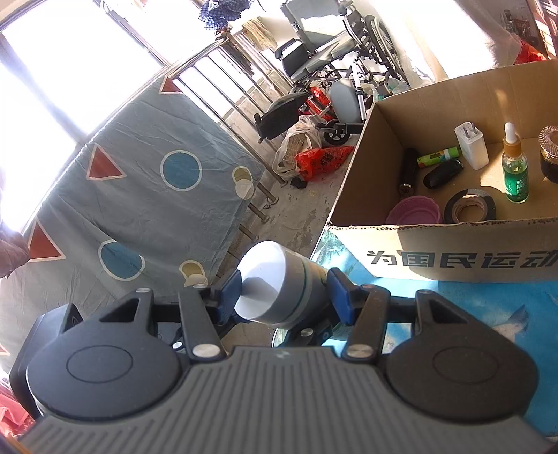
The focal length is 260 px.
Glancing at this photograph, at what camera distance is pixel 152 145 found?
1.16m

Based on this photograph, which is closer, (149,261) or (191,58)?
(149,261)

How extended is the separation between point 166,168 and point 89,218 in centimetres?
45.9

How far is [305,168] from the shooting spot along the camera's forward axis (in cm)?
139.4

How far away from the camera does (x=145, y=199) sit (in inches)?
43.80

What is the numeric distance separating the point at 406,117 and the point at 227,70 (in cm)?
158.8

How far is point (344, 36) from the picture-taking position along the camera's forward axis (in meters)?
1.21

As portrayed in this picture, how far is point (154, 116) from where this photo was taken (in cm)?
116.9

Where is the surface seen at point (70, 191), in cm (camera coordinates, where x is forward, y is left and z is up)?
(86.8, 93.0, 9.4)

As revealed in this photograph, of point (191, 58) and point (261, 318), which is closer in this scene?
point (261, 318)

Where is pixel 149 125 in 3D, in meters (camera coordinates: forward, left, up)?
(1.149, 0.673, 0.442)

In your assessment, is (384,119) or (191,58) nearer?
(384,119)

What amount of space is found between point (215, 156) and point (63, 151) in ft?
3.02

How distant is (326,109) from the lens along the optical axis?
1.53 m

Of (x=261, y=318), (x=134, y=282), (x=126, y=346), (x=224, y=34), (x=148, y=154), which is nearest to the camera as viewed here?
(x=126, y=346)

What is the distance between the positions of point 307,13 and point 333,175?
111.9cm

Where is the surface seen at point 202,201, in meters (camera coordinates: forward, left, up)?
(1.313, 0.413, 0.063)

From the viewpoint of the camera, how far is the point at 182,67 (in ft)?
4.29

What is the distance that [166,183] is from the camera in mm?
1193

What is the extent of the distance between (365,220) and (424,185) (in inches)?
4.95

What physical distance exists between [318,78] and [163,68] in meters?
1.03

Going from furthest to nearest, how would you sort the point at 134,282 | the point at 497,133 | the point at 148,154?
the point at 148,154
the point at 134,282
the point at 497,133

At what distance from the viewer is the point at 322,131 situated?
1543mm
